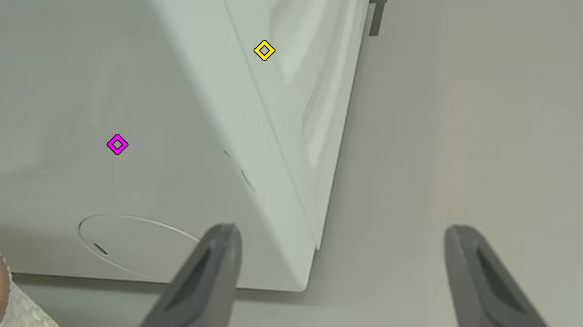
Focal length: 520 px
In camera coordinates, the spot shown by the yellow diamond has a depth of 34.7 centimeters.
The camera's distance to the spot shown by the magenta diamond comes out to 31.6 centimeters.
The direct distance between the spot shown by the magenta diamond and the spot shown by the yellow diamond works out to 10.9 centimeters.
